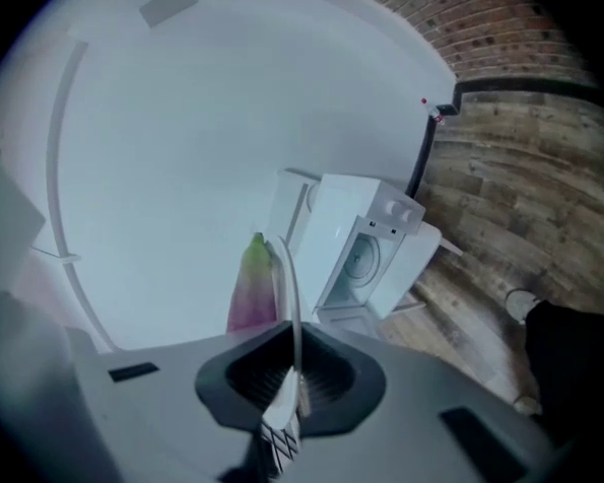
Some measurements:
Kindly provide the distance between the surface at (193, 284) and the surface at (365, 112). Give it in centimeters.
119.7 centimeters
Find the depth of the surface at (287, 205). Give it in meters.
0.644 meters
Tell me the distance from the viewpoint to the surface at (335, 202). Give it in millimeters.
474 millimeters
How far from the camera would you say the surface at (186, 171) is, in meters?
0.471 meters
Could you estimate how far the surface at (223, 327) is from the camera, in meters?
0.861 meters
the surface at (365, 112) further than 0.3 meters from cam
yes
